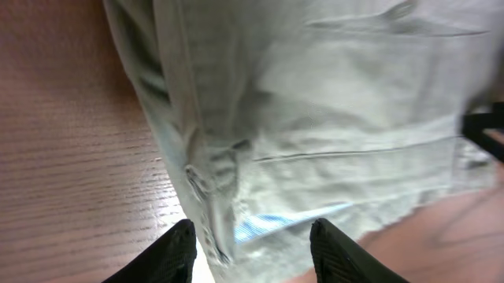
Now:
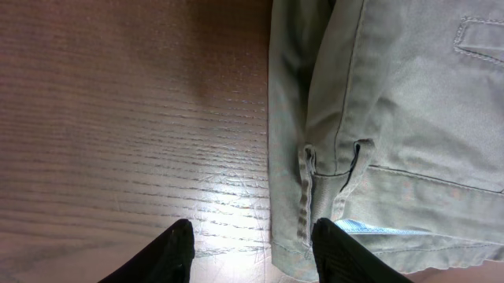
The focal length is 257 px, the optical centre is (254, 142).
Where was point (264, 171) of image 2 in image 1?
[174, 196]
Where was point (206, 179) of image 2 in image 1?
[111, 222]
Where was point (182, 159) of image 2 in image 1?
[75, 209]
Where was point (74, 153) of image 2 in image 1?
out of view
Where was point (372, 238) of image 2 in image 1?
[304, 226]
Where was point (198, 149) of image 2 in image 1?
[90, 194]
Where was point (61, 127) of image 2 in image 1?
out of view
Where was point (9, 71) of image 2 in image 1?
out of view
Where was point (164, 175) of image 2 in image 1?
[59, 232]
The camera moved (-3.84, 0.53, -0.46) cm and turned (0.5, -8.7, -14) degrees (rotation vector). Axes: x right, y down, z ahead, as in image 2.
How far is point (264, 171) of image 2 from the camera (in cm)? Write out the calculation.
In image 1: (174, 196)
Lens distortion: small
Without the rotation = (174, 196) rotated by (-0.5, 8.7, 14) degrees = (204, 181)
Parallax in x = 204 - 264 = -60 px
Pixels from centre = 204 - 254 = -50 px
Depth = (focal length · move right - pixels from centre · move ahead) / parallax = (257 · (-3.84) - (-50) · (-0.46)) / (-60) = (-986.88 - 23) / (-60) = -1009.88 / (-60) = 16.8 cm
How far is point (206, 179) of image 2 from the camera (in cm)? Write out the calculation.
In image 1: (111, 222)
Lens distortion: small
Without the rotation = (111, 222) rotated by (-0.5, 8.7, 14) degrees = (144, 189)
Parallax in x = 144 - 206 = -62 px
Pixels from centre = 144 - 254 = -110 px
Depth = (focal length · move right - pixels from centre · move ahead) / parallax = (257 · (-3.84) - (-110) · (-0.46)) / (-62) = (-986.88 - 50.6) / (-62) = -1037.48 / (-62) = 16.7 cm
